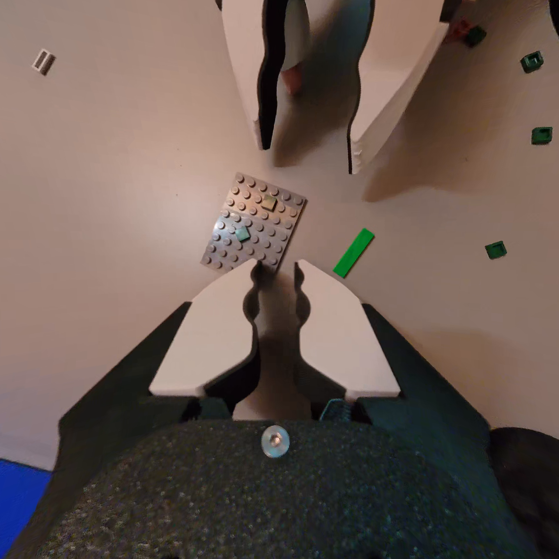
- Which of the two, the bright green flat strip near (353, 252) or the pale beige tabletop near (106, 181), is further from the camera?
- The pale beige tabletop
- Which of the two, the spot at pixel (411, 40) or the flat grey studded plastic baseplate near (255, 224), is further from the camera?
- The flat grey studded plastic baseplate near (255, 224)
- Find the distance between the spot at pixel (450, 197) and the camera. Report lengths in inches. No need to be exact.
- 5 in
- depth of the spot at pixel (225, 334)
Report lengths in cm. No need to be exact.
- 8 cm
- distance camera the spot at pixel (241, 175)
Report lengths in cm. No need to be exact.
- 15 cm
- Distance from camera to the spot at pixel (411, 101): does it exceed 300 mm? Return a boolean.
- False
